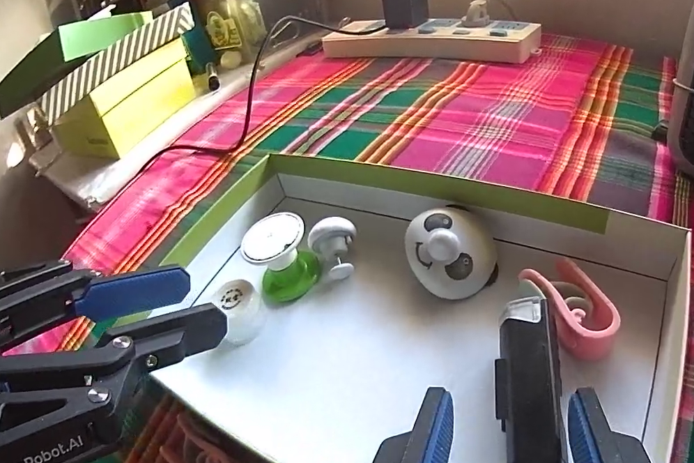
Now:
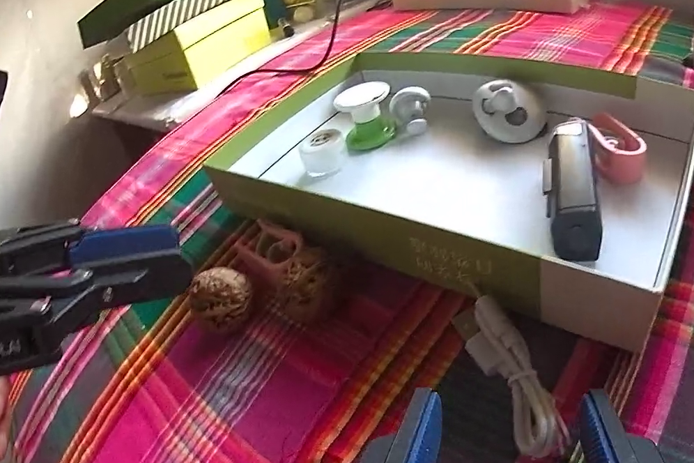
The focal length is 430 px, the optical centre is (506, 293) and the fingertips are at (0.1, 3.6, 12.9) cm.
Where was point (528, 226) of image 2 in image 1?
[479, 444]
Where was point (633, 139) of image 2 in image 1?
[602, 303]
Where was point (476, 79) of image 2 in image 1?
[410, 200]
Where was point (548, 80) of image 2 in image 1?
[498, 206]
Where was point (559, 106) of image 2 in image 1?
[512, 234]
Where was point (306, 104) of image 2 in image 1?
[218, 227]
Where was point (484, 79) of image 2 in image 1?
[420, 202]
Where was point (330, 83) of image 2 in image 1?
[240, 198]
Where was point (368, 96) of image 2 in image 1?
[279, 244]
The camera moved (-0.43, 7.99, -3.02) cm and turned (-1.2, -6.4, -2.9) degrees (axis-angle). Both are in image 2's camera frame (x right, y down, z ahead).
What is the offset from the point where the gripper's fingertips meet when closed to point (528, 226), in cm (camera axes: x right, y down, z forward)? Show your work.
Match in image 1: (479, 444)
Lens distortion: small
Without the rotation = (479, 444) rotated by (1.2, 6.4, 2.9) degrees = (520, 433)
Disparity in y = 433 − 226 = 207 px
Pixels from centre = 433 − 293 = 140 px
Depth = (focal length × move down − pixels from centre × move ahead) ÷ disparity = (430 × 7.99 − 140 × (-3.02)) ÷ 207 = (3435.7 − (-422.8)) ÷ 207 = 3858.5 ÷ 207 = 18.6 cm
Right of the camera = (x − centre x) × depth ÷ focal length = (528 − 506) × 18.6 ÷ 430 = 1.0 cm
Down from the camera = (y − centre y) × depth ÷ focal length = (226 − 293) × 18.6 ÷ 430 = -2.9 cm
From the fingertips = (right, down, depth) − fingertips = (1.0, -2.9, 18.6) − (0.1, 3.6, 12.9) = (0.9, -6.5, 5.7) cm
Would the fingertips close on that exact spot? no
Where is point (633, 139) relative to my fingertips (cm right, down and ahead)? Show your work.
Match in image 1: (602, 303)
Lens distortion: too large to triangulate
Depth by eye ≈ 19.6 cm
Right of the camera ≈ 6.3 cm
Down from the camera ≈ -7.6 cm
From the fingertips = (right, down, depth) − fingertips = (6.3, -7.6, 19.6) − (0.1, 3.6, 12.9) = (6.2, -11.2, 6.7) cm
Would the fingertips close on that exact spot? no
